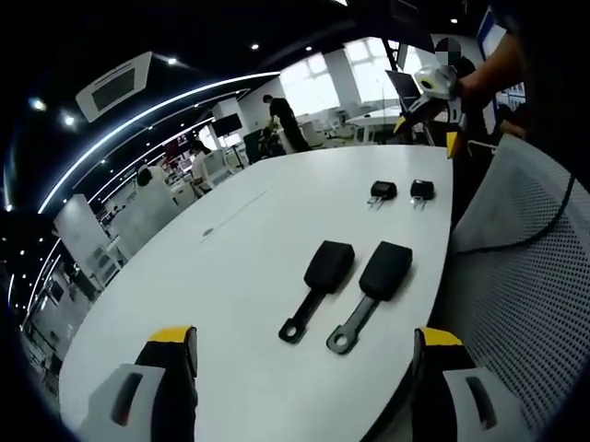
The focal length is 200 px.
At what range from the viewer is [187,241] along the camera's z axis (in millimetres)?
546

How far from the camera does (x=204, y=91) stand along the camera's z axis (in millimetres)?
3632

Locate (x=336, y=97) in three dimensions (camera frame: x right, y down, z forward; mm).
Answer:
(744, -3102, 3552)

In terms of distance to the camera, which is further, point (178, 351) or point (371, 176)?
point (371, 176)

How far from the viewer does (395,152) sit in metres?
0.597

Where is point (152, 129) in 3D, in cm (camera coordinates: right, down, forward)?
(-429.0, -302.3, 371.9)

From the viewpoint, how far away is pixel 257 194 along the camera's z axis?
649 millimetres

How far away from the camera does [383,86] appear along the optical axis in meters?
2.848

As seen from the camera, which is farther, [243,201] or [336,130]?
[336,130]

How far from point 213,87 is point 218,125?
8.495 feet

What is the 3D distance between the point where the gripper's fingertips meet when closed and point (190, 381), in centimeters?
7.9

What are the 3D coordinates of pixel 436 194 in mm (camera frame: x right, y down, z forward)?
(284, -86, 340)

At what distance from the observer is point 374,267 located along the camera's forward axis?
22.8 centimetres

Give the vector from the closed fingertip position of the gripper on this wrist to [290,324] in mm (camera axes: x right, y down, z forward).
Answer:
(-18, 53, 110)

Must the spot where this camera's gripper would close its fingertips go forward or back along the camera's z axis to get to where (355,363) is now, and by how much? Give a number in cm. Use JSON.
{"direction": "forward", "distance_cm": 5.2}

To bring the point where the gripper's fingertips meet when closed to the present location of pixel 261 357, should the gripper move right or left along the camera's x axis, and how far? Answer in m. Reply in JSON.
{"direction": "left", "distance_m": 0.055}

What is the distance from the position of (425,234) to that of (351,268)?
0.449 feet

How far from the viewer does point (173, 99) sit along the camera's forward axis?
120.15 inches

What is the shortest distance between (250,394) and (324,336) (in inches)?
4.54

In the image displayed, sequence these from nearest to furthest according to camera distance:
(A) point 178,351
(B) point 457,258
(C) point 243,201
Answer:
(A) point 178,351, (B) point 457,258, (C) point 243,201

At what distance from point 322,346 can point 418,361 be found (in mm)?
150

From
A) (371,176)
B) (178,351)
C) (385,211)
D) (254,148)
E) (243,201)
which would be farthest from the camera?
(254,148)

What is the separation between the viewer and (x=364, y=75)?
2955mm

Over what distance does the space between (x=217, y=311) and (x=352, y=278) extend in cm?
22.3

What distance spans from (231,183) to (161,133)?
598.1 cm

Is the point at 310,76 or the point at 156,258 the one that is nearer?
the point at 156,258

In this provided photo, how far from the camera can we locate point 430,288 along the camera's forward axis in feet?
0.660
